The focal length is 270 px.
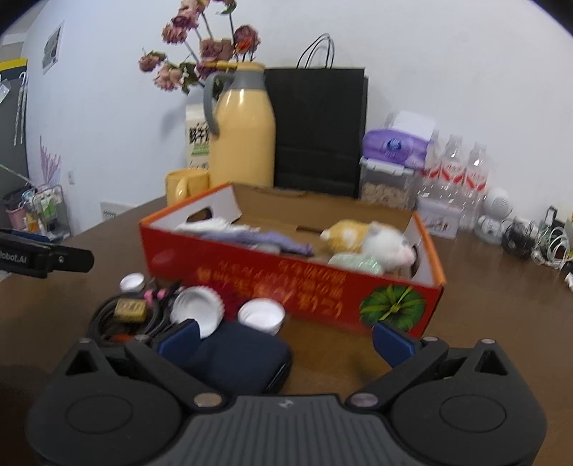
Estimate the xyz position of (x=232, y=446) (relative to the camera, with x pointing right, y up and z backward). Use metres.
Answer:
(-0.010, -0.036, -0.041)

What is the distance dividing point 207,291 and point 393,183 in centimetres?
44.7

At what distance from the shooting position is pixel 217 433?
44 mm

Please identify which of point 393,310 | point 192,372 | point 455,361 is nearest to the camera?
point 455,361

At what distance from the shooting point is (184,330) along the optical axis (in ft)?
0.381

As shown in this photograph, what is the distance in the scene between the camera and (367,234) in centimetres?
28.6

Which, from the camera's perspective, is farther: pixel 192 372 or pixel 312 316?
pixel 312 316

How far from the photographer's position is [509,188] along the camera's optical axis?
1.597ft

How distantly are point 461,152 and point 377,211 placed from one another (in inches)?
13.44

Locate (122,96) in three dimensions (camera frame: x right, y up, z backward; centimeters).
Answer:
(-69.9, 68.7, -81.0)

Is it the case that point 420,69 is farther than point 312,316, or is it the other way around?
point 420,69

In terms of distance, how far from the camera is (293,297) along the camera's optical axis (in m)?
0.247

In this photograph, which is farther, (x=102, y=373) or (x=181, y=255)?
(x=181, y=255)

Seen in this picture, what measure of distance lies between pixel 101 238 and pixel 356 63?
69.0 cm

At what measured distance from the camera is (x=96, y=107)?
88.6 centimetres

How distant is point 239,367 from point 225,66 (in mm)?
512

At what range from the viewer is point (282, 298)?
25.2 cm

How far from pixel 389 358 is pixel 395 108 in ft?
2.055

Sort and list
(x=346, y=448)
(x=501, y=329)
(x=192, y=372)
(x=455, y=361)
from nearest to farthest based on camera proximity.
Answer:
(x=346, y=448), (x=455, y=361), (x=192, y=372), (x=501, y=329)

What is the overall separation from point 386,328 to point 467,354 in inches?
1.86

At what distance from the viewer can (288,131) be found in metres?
0.564

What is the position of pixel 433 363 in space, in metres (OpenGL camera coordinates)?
(0.046, -0.033, -0.070)

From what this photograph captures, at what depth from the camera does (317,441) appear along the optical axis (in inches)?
1.69
